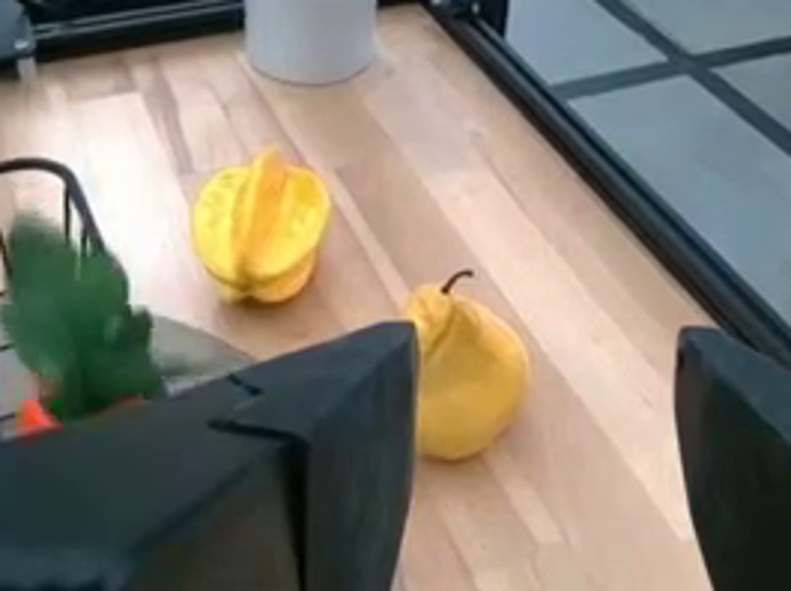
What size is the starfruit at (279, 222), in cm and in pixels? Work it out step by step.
Actual span ≈ 7.7 cm
Opposite edges: (200, 262), (328, 198)
Apparent span = sqrt((328 - 200)^2 + (262 - 198)^2) = 143 px
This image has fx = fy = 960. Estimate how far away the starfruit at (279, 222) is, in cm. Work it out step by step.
Distance = focal length * actual span / apparent span = 960 * 7.7 / 143 = 51.7 cm
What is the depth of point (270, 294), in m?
0.50
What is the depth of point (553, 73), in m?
2.49
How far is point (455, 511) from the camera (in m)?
0.43
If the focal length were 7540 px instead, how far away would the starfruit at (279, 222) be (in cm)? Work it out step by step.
Distance = focal length * actual span / apparent span = 7540 * 7.7 / 143 = 406.0 cm
